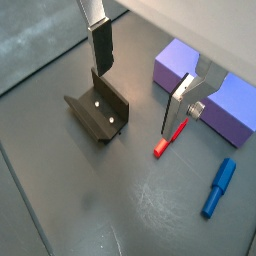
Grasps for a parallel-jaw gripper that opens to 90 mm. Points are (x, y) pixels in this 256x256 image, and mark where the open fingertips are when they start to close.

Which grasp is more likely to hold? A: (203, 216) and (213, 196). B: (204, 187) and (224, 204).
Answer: B

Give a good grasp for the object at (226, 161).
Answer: [[206, 178], [228, 199]]

